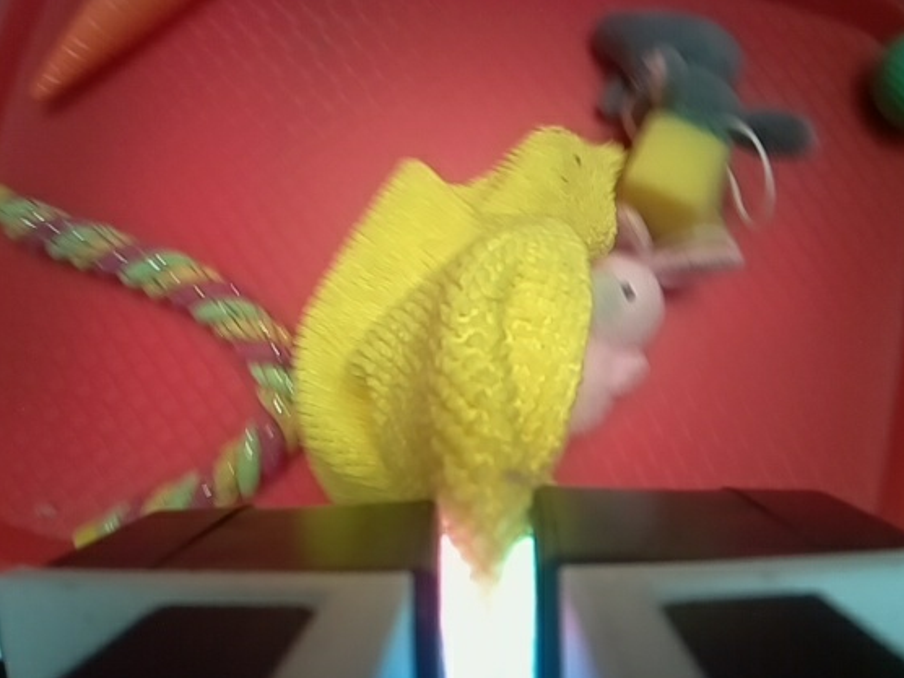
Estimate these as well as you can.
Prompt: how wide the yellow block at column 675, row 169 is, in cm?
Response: 3 cm.

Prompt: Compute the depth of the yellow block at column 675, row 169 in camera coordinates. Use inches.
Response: 7 in.

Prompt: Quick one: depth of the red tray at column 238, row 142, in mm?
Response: 197 mm.

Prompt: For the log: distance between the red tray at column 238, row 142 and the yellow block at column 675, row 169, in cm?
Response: 16 cm.

